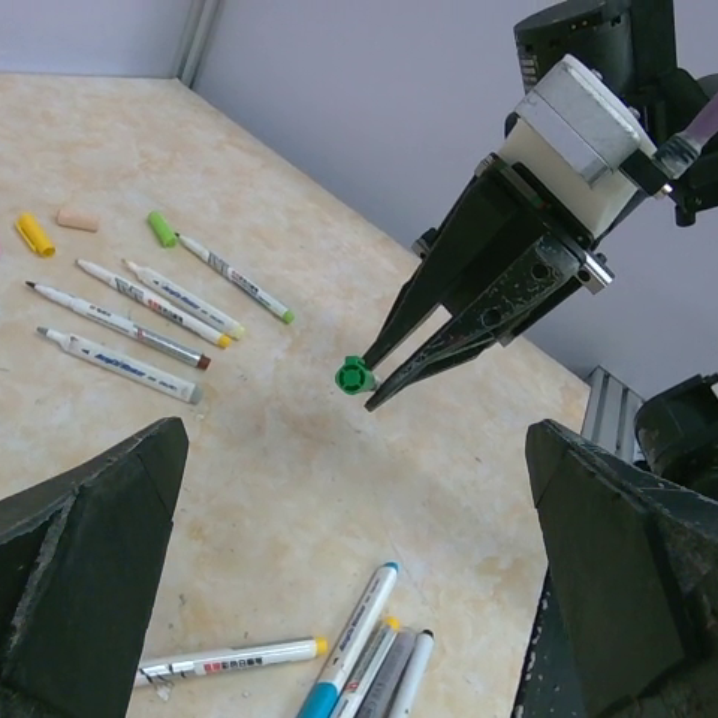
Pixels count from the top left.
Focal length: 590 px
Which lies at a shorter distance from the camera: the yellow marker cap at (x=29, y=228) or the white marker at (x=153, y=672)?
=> the white marker
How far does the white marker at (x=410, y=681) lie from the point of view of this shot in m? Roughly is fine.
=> 0.31 metres
